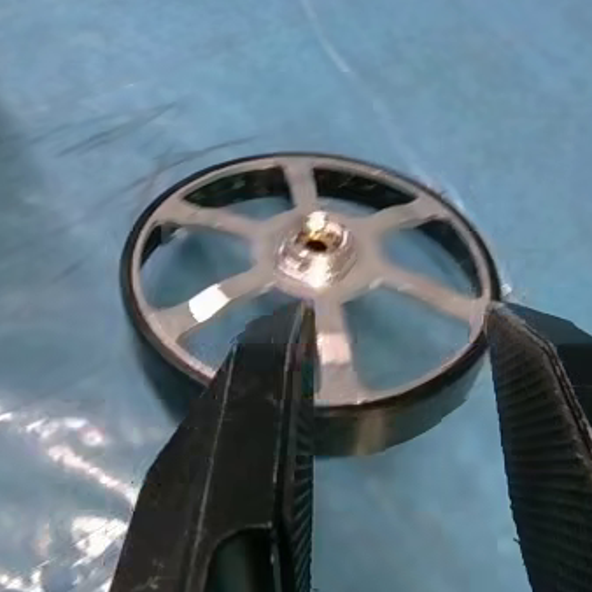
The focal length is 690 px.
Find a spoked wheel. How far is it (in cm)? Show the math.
Location: (316, 249)
Endpoints: (155, 202), (471, 373)
Span in the image = √((471 - 155)² + (373 - 202)²) = 359 px
Physical span ≈ 8.0 cm
Depth = focal length · physical span / span in the image = 690 · 8.0 / 359 = 15.4 cm
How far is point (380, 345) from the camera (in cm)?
16.8
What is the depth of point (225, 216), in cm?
15.8
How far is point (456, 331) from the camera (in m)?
0.174
